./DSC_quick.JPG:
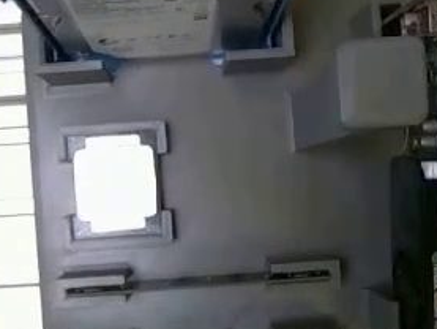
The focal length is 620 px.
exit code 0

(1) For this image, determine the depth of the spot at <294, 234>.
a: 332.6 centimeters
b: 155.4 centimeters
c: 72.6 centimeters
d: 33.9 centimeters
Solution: d: 33.9 centimeters
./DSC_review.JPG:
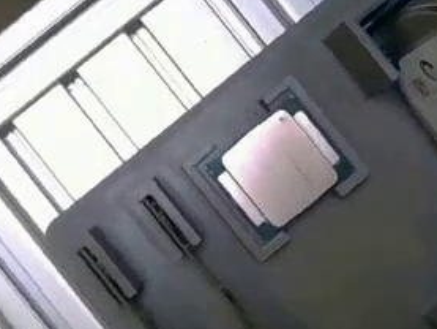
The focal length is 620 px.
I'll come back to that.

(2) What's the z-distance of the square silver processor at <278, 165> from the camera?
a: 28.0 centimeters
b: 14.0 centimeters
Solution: a: 28.0 centimeters
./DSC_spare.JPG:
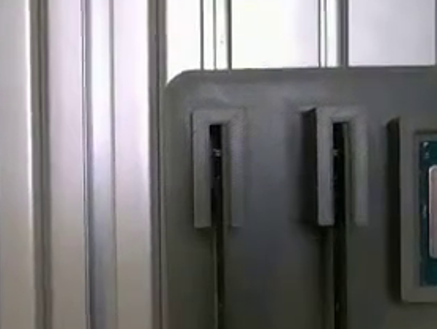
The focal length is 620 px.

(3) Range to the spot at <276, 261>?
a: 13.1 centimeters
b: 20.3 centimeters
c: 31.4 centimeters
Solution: b: 20.3 centimeters
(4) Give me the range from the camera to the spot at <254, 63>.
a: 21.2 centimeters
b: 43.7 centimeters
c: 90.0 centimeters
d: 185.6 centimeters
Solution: a: 21.2 centimeters
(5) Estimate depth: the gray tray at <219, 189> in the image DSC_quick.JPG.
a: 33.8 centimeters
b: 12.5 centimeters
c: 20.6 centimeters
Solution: a: 33.8 centimeters
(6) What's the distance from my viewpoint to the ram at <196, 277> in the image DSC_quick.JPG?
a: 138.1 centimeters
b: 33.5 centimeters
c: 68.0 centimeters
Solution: b: 33.5 centimeters
